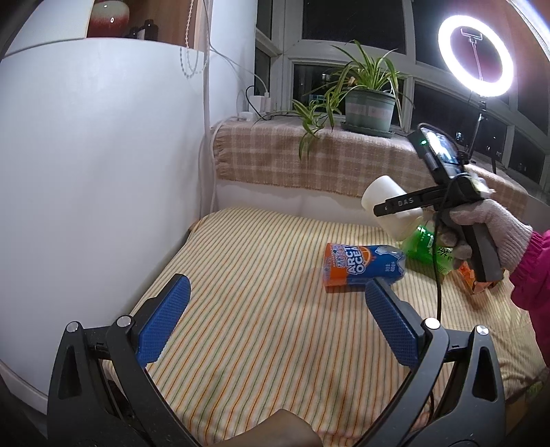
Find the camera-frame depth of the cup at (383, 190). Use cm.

28.2

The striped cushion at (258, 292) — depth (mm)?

282

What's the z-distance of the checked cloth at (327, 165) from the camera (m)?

0.420

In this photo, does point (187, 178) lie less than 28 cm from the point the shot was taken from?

No

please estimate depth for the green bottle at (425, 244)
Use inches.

12.0

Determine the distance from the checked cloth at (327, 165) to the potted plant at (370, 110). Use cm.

18.5

